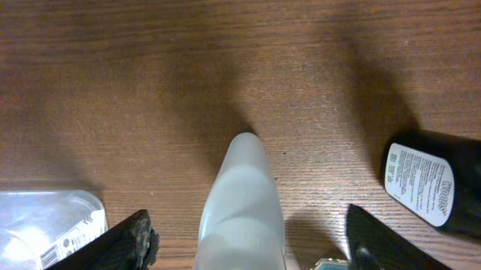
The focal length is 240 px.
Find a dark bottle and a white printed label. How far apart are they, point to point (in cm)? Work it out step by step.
Dark bottle: at (431, 160), depth ≈ 12.7 cm
White printed label: at (419, 177), depth ≈ 13.4 cm
Difference in the image plane ≈ 1.0 cm
Depth difference = 13.4 − 12.7 = 0.7 cm
Straight-line distance = √(difference in the image plane² + depth difference²) = √(1.0² + 0.7²) = 1.2 cm
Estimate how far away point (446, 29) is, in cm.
16.1
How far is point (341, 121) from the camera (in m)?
0.17
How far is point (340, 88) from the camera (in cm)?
17.0
